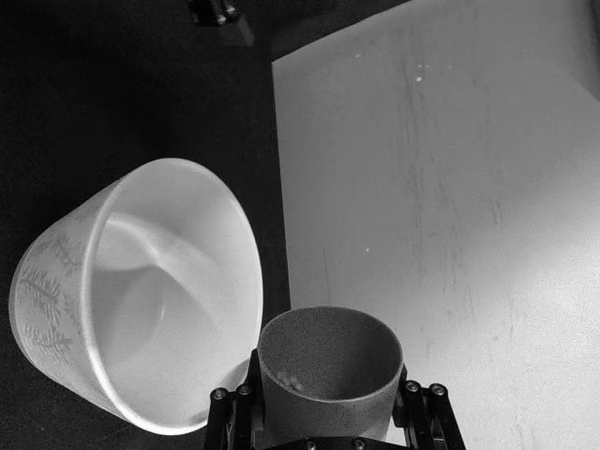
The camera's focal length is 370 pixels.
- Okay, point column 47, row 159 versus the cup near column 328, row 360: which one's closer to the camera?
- The cup near column 328, row 360
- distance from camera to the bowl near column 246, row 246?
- 24.5 cm
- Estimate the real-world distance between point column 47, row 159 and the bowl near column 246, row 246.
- 12.5 cm
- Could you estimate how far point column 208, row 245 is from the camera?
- 24.5 cm
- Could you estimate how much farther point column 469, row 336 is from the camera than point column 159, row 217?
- 42.2 cm
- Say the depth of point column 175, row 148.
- 30.8 cm
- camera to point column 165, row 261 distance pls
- 25.2 cm
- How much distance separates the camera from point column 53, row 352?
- 15.2 cm
